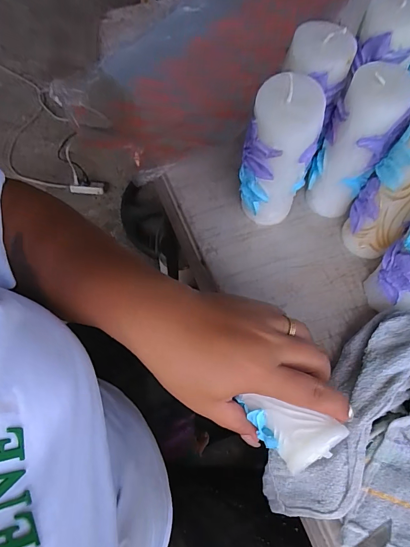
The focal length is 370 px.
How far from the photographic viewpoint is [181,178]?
16.06 inches

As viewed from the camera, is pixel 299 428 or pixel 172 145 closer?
pixel 299 428

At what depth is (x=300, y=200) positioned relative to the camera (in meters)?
0.39

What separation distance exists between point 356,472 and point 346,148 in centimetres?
24.7

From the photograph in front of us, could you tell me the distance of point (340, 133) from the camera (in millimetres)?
325

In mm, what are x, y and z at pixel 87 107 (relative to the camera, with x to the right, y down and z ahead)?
(-121, -154, 440)

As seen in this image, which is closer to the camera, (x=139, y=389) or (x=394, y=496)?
(x=394, y=496)

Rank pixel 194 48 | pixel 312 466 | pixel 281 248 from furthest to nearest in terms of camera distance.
pixel 194 48 → pixel 281 248 → pixel 312 466

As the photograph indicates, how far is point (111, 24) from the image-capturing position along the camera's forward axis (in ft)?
1.76

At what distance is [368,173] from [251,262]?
0.12 meters

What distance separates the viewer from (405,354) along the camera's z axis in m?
0.26

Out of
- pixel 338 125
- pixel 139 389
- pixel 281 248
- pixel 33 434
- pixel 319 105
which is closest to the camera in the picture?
pixel 33 434

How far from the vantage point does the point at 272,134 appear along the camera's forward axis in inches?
11.26

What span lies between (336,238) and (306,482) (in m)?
0.23

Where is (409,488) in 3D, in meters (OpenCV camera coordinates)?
(0.143, 0.150, 0.223)

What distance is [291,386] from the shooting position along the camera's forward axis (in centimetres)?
20.8

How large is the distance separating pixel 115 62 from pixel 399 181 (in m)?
0.35

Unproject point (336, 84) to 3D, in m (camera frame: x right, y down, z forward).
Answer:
(0.098, -0.128, 0.326)

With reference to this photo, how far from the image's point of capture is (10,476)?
15.3 centimetres

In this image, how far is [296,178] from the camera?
32.2 cm

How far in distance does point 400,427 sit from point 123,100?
1.398ft

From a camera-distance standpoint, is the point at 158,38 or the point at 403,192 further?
the point at 158,38

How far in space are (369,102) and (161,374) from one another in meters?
0.24
